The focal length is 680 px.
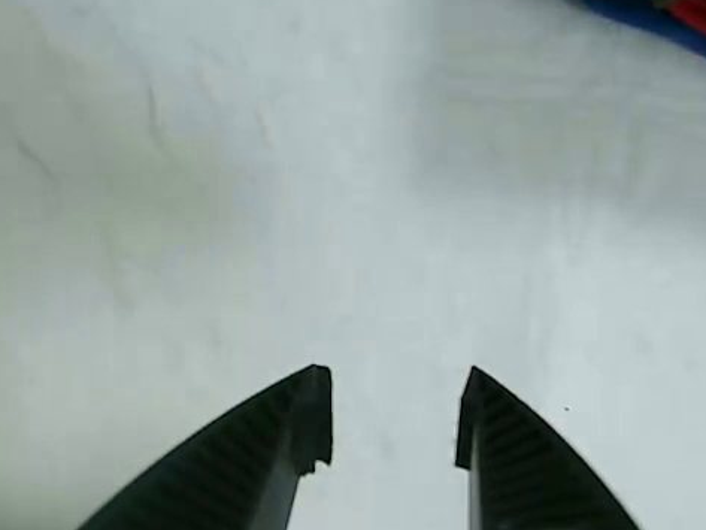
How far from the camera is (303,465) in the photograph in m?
0.125

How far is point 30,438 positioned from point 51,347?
0.029 meters

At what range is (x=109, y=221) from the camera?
0.200 meters

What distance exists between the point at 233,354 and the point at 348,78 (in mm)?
89

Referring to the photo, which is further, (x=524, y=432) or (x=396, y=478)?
(x=396, y=478)

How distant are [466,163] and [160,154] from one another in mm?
90

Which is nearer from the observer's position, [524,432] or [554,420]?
[524,432]

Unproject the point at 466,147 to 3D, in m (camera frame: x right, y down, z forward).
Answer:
(0.034, -0.035, 0.202)

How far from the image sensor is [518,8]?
0.654 feet

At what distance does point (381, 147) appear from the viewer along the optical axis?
0.201m

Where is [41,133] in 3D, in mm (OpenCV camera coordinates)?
(-90, -38, 197)

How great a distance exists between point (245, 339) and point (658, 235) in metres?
0.128

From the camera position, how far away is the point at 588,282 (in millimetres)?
207

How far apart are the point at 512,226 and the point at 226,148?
88 mm

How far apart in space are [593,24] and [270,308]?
0.126m

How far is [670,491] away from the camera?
213mm

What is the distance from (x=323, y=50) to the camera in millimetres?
198

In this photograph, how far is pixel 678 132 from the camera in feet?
0.668

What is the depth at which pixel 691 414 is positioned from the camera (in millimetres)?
211

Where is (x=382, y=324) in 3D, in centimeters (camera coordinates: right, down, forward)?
(0.9, 1.8, 20.6)
